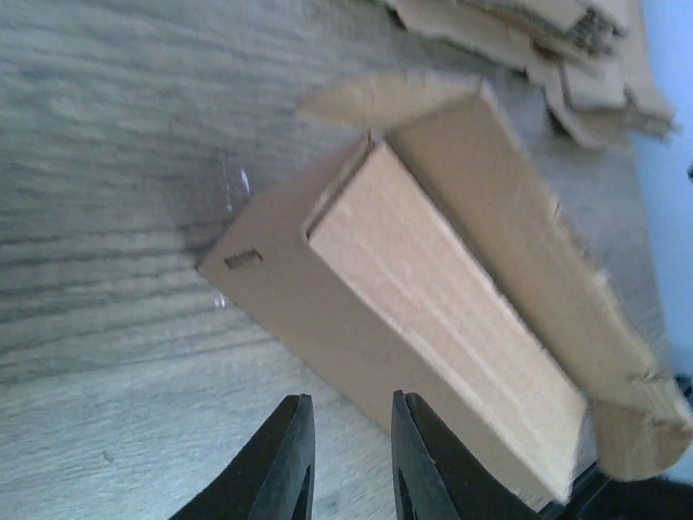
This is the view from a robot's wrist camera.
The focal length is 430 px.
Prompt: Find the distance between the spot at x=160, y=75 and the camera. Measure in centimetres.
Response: 19.9

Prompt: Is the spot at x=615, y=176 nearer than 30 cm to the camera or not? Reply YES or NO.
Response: NO

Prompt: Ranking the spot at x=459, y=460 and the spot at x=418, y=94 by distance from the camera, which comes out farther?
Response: spot at x=418, y=94

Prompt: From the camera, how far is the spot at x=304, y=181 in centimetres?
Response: 16.3

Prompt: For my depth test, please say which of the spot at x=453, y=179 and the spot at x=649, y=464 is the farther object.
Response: spot at x=649, y=464

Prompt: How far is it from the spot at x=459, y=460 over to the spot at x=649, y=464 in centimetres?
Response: 19.1

